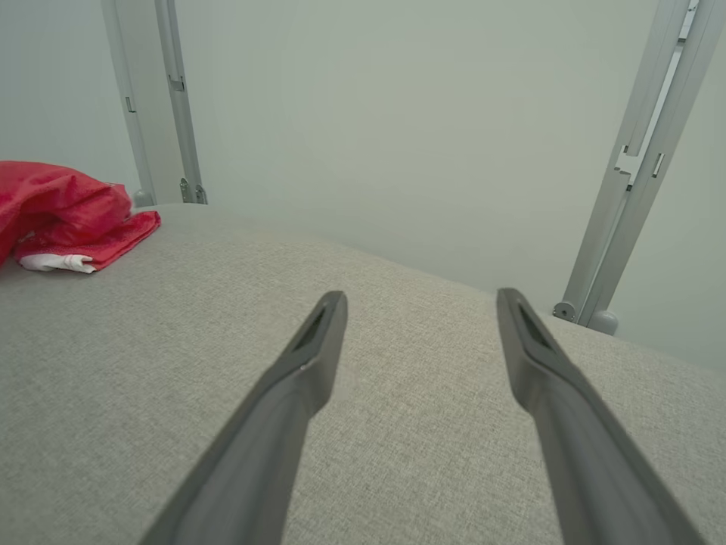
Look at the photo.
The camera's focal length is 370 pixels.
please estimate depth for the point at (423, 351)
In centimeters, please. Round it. about 29 cm
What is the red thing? A crumpled piece of cloth, possibly a garment
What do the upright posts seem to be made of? The upright posts look like they are made of silvery metal, perhaps aluminium.
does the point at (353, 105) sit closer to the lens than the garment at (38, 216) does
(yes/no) no
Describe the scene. Two grey gripper fingers reach out over a surface covered in speckled grey-beige material. A crumpled red cloth with a bit of white lies at the left edge. Behind the surface are plain pale panels and metal posts.
